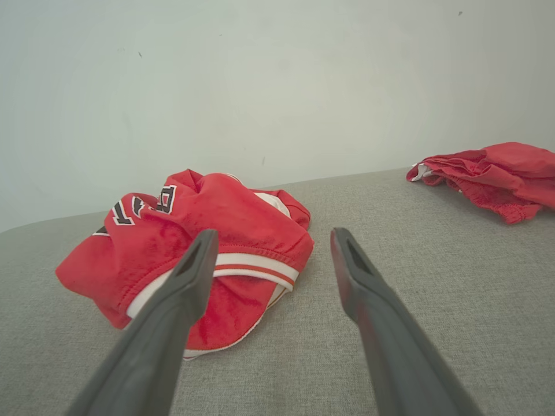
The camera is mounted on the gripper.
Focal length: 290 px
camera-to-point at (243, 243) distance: 213 mm.
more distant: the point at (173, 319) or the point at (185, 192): The point at (185, 192).
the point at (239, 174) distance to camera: 649 mm.
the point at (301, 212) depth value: 309 mm.
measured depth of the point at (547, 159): 257 mm.
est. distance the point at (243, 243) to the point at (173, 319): 140 mm.
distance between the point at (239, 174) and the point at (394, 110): 345 mm.
